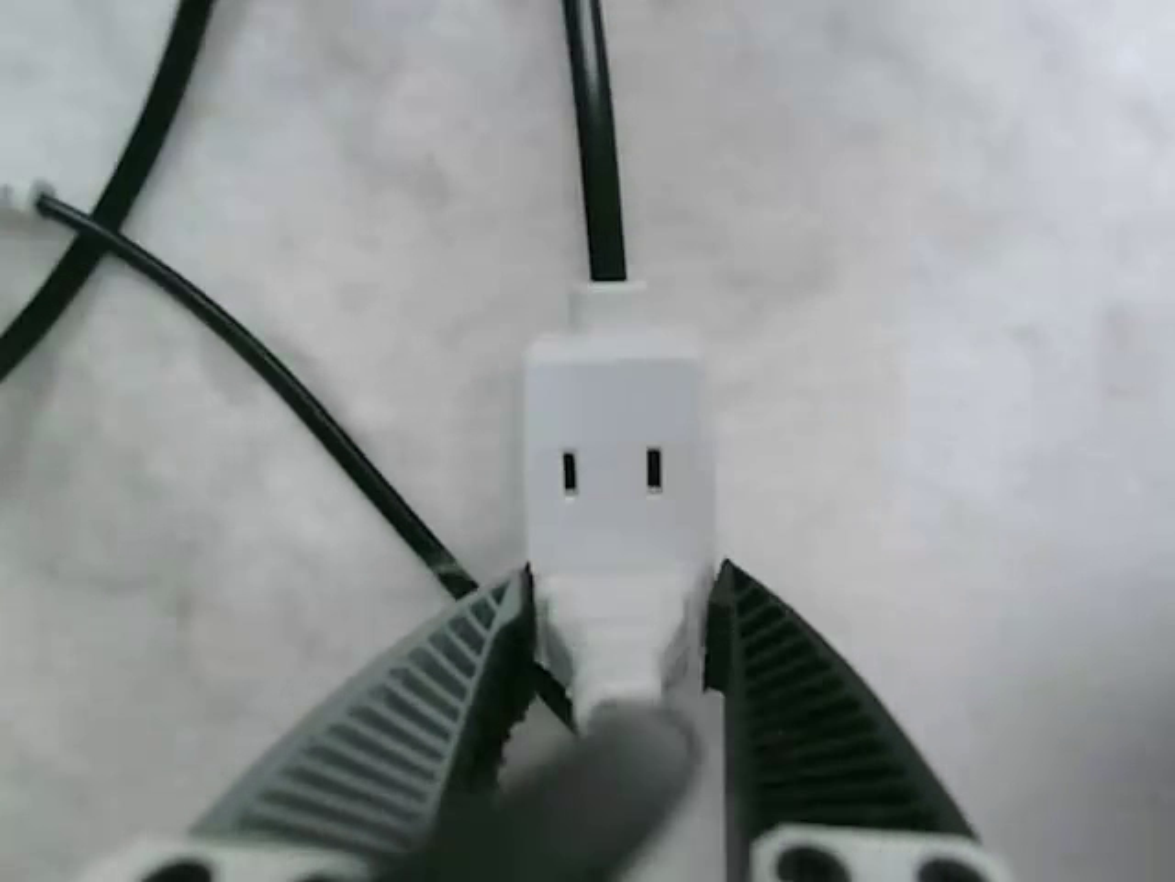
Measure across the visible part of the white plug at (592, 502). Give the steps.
Real span ≈ 2.7 cm
Opposite edges: (527, 505), (713, 498)
Span in the image = √((713 − 527)² + (505 − 498)²) = 186 px
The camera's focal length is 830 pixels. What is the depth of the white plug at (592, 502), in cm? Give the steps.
Distance = focal length × real span ÷ span in the image = 830 × 2.7 ÷ 186 = 12.0 cm
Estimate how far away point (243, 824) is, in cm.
8.0
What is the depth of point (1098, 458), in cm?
13.4
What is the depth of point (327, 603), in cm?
14.9
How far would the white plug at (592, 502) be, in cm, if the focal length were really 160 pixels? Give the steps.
Distance = focal length × real span ÷ span in the image = 160 × 2.7 ÷ 186 = 2.3 cm
